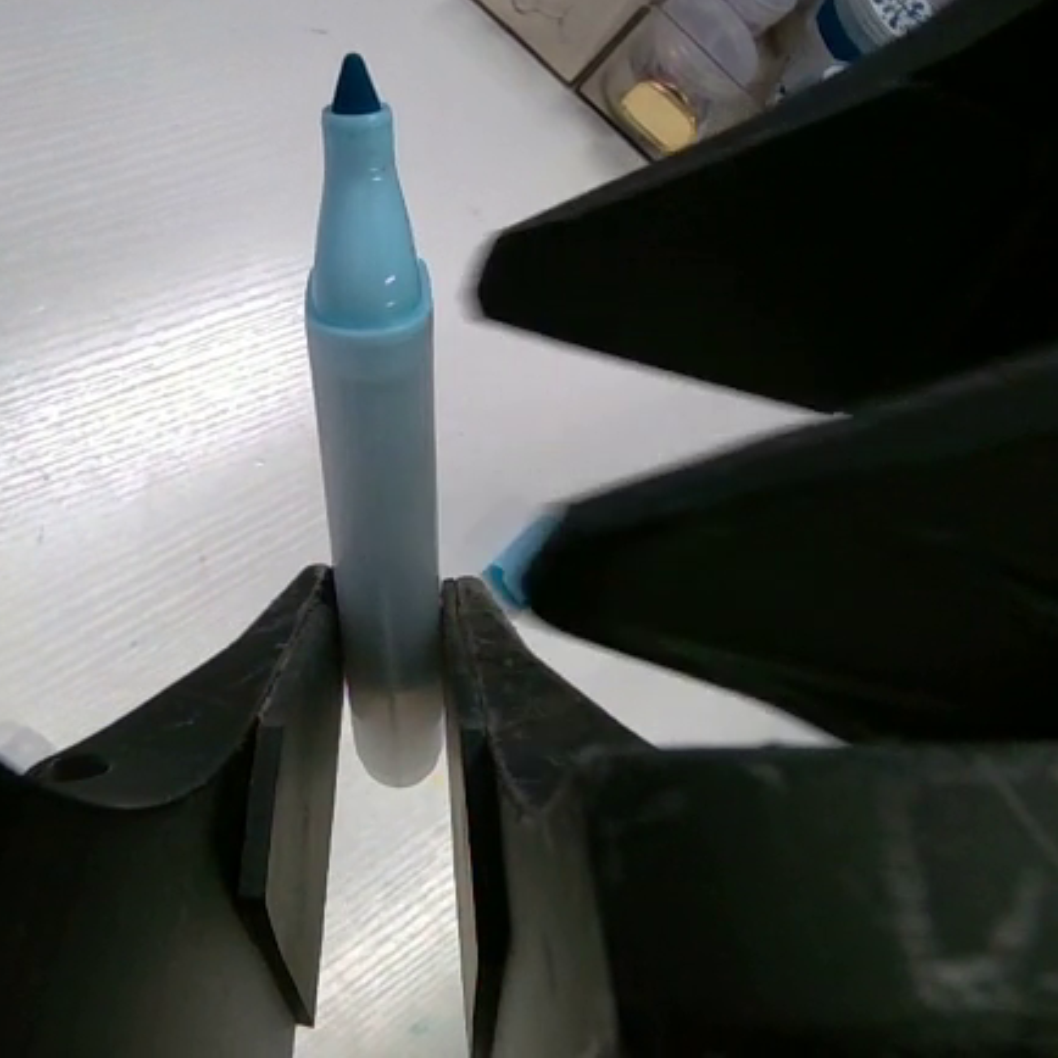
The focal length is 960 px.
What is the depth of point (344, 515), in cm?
11.7
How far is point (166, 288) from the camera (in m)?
0.364
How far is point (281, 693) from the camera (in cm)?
9.6
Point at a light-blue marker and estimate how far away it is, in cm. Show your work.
Pixel: (366, 296)
Edges: (318, 422), (433, 418)
Size in the image = sqrt((433 - 318)^2 + (422 - 418)^2) = 115 px
Real size: about 1.3 cm
Depth = focal length * real size / size in the image = 960 * 1.3 / 115 = 10.9 cm
